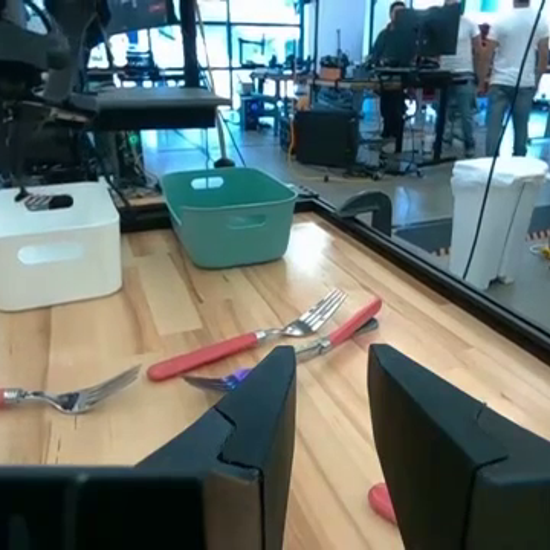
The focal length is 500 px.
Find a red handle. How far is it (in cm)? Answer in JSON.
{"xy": [182, 364], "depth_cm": 39.9}
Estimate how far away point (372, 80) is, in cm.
442.3
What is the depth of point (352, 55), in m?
4.825
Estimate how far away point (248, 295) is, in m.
0.532
